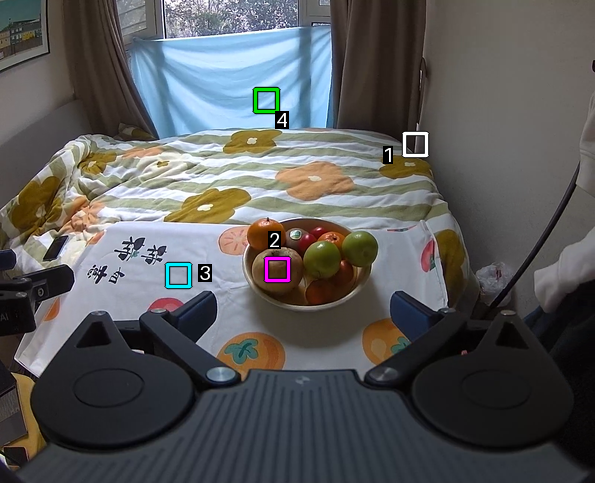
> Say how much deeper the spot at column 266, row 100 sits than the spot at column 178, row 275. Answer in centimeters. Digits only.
114
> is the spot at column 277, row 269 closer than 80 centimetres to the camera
Yes.
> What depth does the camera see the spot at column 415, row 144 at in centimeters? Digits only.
147
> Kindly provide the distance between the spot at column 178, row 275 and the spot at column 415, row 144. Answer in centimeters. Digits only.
147
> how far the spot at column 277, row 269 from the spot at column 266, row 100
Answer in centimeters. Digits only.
148
